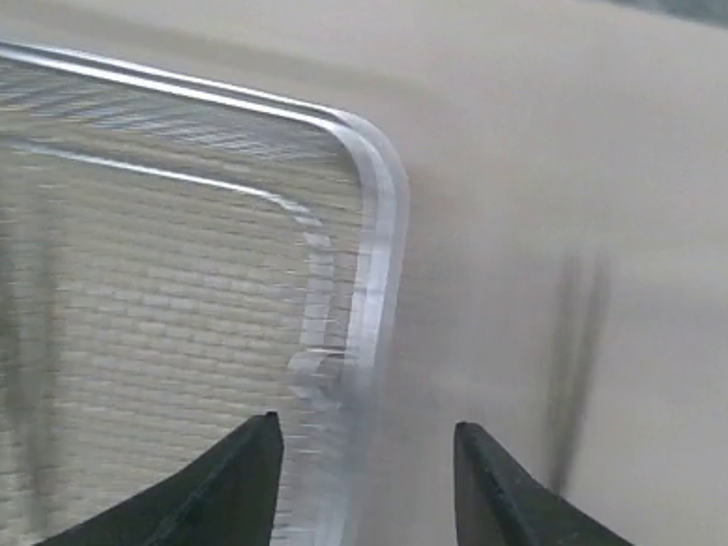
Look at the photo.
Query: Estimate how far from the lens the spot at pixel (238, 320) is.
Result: 10.7 in
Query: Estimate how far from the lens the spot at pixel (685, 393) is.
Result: 11.0 in
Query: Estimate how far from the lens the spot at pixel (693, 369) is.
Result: 11.0 in
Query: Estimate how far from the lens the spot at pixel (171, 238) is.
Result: 10.7 in
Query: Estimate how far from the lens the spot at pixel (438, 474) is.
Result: 10.7 in
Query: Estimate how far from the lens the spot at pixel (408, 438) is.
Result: 10.7 in
